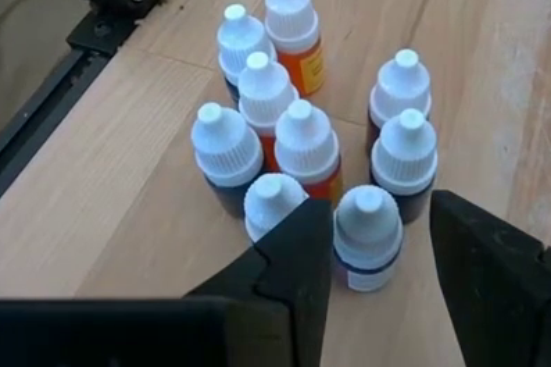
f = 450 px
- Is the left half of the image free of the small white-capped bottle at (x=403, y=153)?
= yes
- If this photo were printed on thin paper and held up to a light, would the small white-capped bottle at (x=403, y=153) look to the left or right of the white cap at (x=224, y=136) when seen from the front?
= right
